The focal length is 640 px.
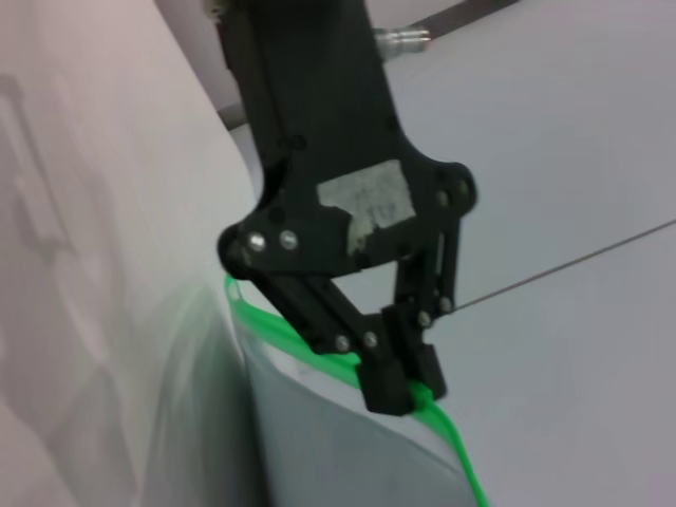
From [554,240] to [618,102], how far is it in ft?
0.601

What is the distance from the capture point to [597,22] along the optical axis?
743 mm

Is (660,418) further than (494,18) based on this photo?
No

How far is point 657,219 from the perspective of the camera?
0.580 metres

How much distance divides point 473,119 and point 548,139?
0.281 ft

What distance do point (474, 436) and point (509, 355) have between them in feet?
0.249

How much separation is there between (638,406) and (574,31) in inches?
17.74

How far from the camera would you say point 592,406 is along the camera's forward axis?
0.509m

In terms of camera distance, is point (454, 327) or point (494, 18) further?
point (494, 18)

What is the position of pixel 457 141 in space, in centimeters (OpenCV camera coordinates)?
(12.2, -12.4, 69.5)

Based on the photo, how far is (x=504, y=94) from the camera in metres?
0.715

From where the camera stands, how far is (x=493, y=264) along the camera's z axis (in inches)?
23.59

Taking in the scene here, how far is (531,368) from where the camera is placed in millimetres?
538

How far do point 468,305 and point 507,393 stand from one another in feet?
0.288

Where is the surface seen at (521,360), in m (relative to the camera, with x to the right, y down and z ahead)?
(0.149, 0.090, 0.544)

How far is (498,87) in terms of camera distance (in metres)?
0.724

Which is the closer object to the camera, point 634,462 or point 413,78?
point 634,462

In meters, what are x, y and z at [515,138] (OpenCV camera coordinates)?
(0.179, -0.122, 0.675)

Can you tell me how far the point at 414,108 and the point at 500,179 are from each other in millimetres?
153

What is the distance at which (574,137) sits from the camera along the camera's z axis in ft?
2.156

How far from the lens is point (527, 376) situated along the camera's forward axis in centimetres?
53.6
